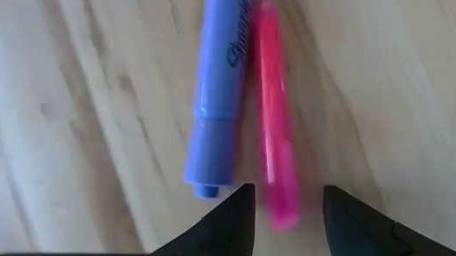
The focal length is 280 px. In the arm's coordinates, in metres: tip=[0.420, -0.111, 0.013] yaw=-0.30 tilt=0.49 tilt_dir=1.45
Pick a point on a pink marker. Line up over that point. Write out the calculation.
Pink marker: pixel (281, 196)
Spot straight below the gripper: (294, 200)
Offset right in the image: about -0.005 m
Offset up in the image: about 0.002 m
Image right, in the arm's axes = (cos(yaw), sin(yaw)) = (cos(-0.30), sin(-0.30)) = (0.955, -0.296)
Image up, in the arm's axes = (-sin(yaw), cos(yaw)) = (0.296, 0.955)
Move = offset right * image right + offset up * image up = -0.005 * (0.955, -0.296) + 0.002 * (0.296, 0.955) = (-0.004, 0.003) m
New position = tip + move = (0.420, -0.111) + (-0.004, 0.003) = (0.416, -0.108) m
Length of the move = sqrt((-0.004)^2 + 0.003^2) = 0.005 m
Lined up already (within 0.02 m)? 0.005 < 0.02, so yes
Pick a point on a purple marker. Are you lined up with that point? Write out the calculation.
Purple marker: pixel (210, 162)
Spot straight below the gripper: (294, 200)
Offset right in the image: about -0.029 m
Offset up in the image: about 0.013 m
Image right, in the arm's axes = (cos(yaw), sin(yaw)) = (cos(-0.30), sin(-0.30)) = (0.955, -0.296)
Image up, in the arm's axes = (-sin(yaw), cos(yaw)) = (0.296, 0.955)
Move = offset right * image right + offset up * image up = -0.029 * (0.955, -0.296) + 0.013 * (0.296, 0.955) = (-0.024, 0.021) m
New position = tip + move = (0.420, -0.111) + (-0.024, 0.021) = (0.396, -0.090) m
Length of the move = sqrt((-0.024)^2 + 0.021^2) = 0.032 m
Lined up (within 0.02 m)? 0.032 >= 0.02, so no
